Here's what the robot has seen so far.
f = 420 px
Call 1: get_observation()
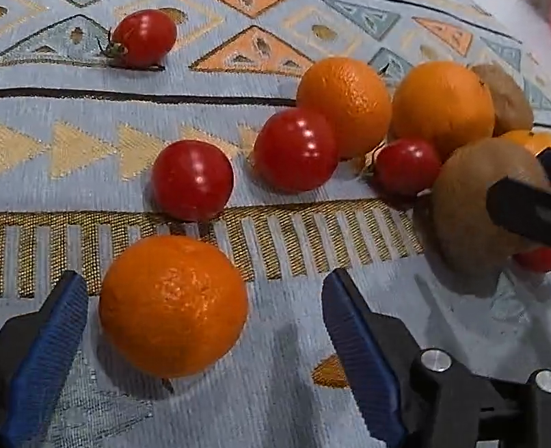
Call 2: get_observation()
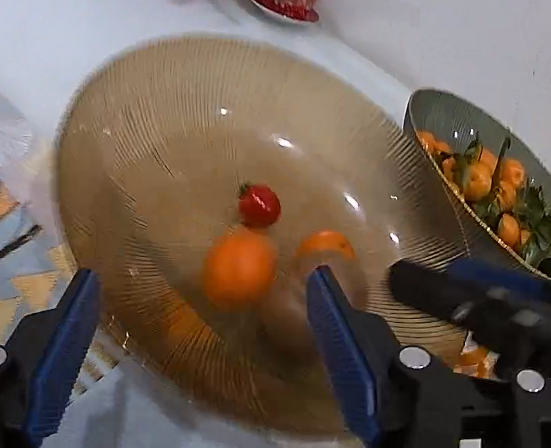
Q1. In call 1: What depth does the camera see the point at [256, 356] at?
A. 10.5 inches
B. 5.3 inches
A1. B. 5.3 inches

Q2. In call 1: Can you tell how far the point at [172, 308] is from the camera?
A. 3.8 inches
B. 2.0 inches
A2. A. 3.8 inches

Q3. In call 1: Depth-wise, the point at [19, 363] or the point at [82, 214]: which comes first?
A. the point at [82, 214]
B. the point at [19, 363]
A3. B. the point at [19, 363]

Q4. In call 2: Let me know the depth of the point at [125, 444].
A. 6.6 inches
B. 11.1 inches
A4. A. 6.6 inches

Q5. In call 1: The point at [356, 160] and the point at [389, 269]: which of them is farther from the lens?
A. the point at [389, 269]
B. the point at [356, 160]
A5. B. the point at [356, 160]

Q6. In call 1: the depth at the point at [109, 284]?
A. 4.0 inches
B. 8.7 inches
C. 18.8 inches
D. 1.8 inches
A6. A. 4.0 inches

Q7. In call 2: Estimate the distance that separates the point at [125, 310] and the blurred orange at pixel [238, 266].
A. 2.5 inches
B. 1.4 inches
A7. A. 2.5 inches

